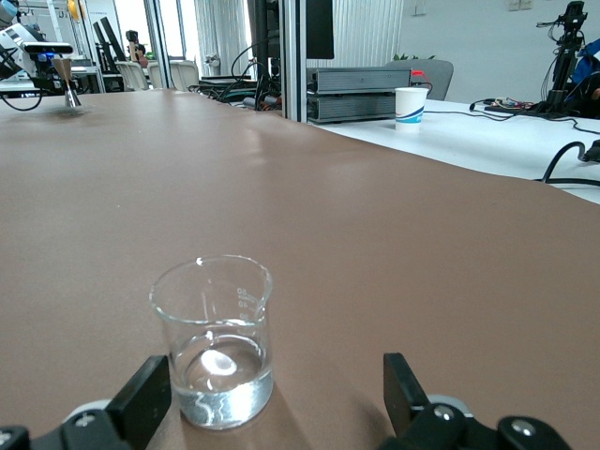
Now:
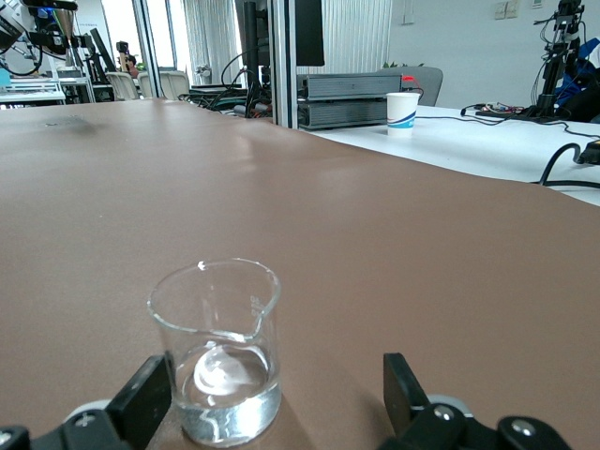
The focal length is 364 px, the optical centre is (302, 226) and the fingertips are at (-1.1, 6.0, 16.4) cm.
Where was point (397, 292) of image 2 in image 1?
[399, 284]
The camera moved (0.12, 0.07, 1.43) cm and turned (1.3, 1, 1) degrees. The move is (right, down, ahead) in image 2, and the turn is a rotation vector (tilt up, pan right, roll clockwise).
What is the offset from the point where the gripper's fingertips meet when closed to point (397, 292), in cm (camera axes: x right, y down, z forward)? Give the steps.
Same point in image 1: (399, 284)
Lens distortion: small
Corrected for the turn = (399, 284) rotated by (-1.3, -1, -1) degrees = (394, 291)
Shift in x = 394 - 397 = -3 px, too small to triangulate
Estimated depth ≈ 23.4 cm
Right of the camera = (x - centre x) * depth / focal length = (397 - 302) * 23.4 / 364 = 6.1 cm
Down from the camera = (y - centre y) * depth / focal length = (292 - 226) * 23.4 / 364 = 4.2 cm
From the fingertips = (right, down, depth) - fingertips = (6.1, 4.2, 23.4) - (-1.1, 6.0, 16.4) = (7.2, -1.8, 7.0) cm
Between the fingers? no
